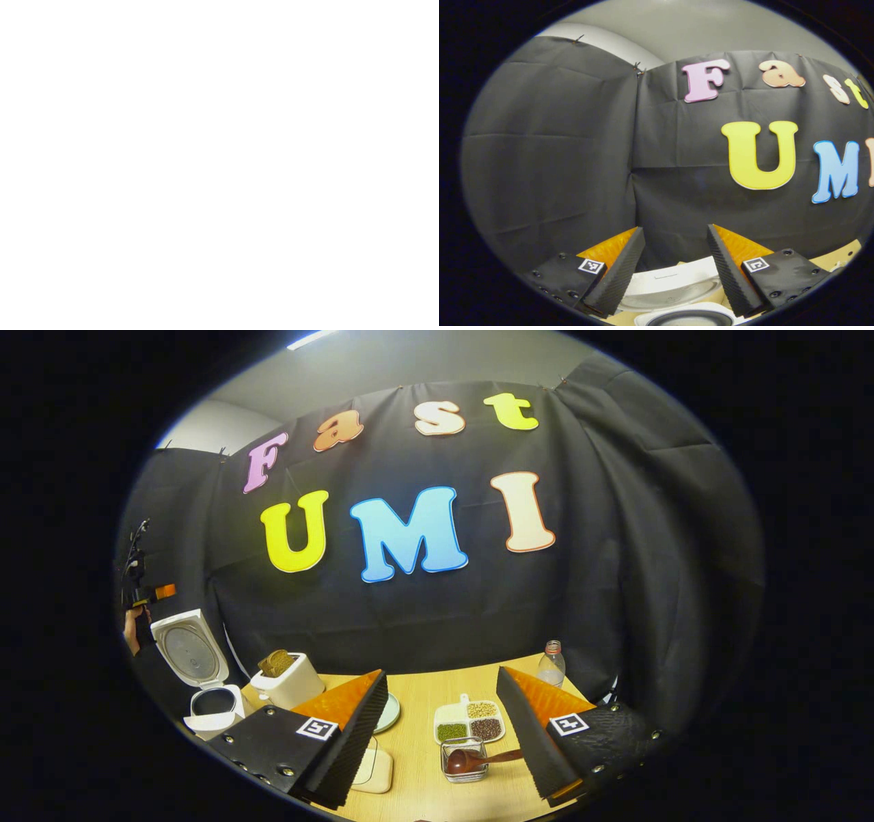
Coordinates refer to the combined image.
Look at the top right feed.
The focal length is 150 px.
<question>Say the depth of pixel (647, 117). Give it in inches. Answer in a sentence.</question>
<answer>Seen from the camera, pixel (647, 117) lies at a depth of 33.1 inches.</answer>
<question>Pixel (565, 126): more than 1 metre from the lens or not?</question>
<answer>no</answer>
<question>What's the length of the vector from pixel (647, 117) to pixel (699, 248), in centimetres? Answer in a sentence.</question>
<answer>Between pixel (647, 117) and pixel (699, 248), the distance is 90.3 centimetres.</answer>
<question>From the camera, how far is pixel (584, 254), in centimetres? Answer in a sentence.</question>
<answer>From where the picture was taken, pixel (584, 254) is about 8.2 centimetres away.</answer>
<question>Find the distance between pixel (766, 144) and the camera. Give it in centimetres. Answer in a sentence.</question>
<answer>Measured from the camera, pixel (766, 144) is 49.5 centimetres away.</answer>
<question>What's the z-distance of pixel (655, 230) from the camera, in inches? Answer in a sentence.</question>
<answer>From the viewpoint of this photo, pixel (655, 230) is 29.9 inches away.</answer>
